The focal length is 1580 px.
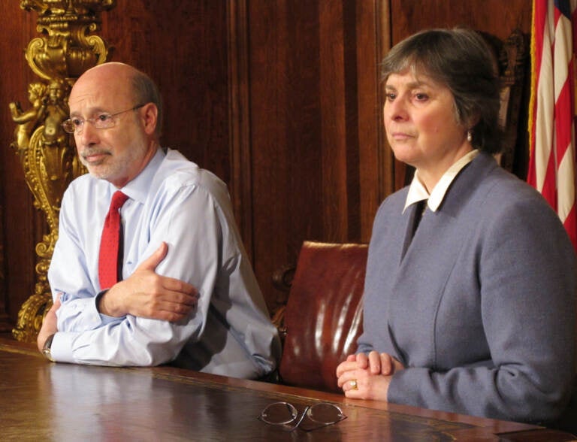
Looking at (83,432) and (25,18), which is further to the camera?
(25,18)

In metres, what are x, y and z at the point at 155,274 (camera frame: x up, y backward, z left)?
(-0.14, -4.01, 0.34)

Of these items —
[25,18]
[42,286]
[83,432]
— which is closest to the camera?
[83,432]

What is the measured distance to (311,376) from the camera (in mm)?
4499

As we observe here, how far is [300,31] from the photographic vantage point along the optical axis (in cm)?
895

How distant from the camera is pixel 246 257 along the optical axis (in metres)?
4.41

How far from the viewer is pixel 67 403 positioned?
309 cm

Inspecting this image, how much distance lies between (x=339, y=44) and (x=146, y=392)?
216 inches

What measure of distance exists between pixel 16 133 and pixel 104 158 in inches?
104

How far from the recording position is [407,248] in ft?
11.8

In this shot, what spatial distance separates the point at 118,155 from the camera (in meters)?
4.57

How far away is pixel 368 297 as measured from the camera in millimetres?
3731

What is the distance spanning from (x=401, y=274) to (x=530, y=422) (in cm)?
53

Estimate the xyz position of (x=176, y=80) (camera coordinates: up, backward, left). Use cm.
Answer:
(83, -930, 66)

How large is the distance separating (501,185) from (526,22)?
12.0 feet

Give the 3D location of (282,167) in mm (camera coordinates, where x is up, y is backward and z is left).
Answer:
(314, -9246, 37)

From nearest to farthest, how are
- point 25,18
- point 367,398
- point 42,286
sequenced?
point 367,398 < point 42,286 < point 25,18

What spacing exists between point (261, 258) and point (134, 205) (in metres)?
4.79

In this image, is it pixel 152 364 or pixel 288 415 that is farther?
pixel 152 364

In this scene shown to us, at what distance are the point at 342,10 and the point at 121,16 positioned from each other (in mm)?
1333

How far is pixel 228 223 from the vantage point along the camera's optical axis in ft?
14.2

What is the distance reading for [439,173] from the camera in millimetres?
3529

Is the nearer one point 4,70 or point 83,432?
point 83,432
